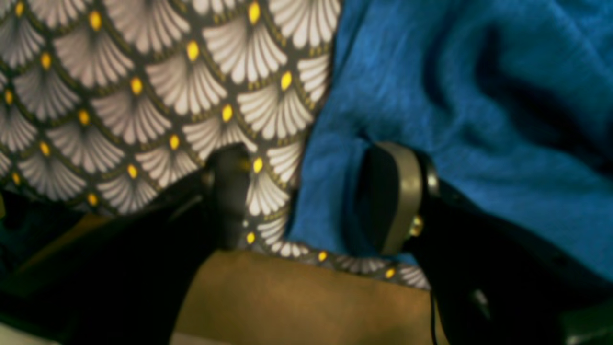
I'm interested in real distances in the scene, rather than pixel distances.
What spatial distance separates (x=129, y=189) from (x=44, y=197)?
4.5 centimetres

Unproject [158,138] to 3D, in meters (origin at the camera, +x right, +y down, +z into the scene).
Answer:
(-0.070, -0.017, 0.119)

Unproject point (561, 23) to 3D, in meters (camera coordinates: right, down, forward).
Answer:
(0.093, -0.057, 0.095)

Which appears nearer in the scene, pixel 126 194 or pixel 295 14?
pixel 295 14

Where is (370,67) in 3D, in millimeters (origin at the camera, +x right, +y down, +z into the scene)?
(25, -45, 108)

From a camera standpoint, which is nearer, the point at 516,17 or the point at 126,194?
the point at 516,17

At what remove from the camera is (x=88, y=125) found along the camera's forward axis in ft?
0.384

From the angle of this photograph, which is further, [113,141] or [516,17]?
[113,141]

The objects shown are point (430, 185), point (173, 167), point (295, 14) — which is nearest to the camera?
point (430, 185)

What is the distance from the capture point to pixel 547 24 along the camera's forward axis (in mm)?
95

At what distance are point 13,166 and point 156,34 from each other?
100mm

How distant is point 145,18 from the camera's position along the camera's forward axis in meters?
0.101

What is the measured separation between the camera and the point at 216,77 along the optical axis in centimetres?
11.0

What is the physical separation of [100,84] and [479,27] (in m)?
0.158

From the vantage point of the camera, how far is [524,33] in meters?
0.098

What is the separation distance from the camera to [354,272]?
0.486ft

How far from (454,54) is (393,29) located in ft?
0.089

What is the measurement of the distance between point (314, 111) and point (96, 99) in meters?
0.096

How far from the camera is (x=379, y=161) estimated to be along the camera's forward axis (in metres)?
0.097

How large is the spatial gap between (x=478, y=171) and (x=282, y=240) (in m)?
0.100

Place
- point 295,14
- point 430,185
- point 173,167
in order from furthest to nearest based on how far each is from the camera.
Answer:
point 173,167
point 295,14
point 430,185

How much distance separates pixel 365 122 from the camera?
0.117 metres

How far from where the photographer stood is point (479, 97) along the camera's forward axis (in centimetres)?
11.4
